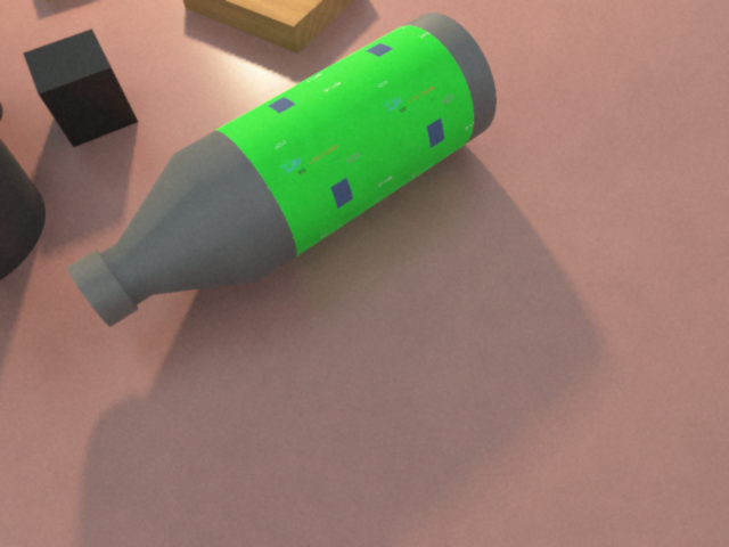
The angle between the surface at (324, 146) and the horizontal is 35°.
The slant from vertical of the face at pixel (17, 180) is 2°.
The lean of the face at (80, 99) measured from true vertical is 0°.
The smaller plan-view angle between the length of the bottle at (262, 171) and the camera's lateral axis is 38°.
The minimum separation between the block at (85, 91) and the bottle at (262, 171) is 87 mm.
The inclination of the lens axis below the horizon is 58°.
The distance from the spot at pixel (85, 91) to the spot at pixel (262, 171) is 145 mm.
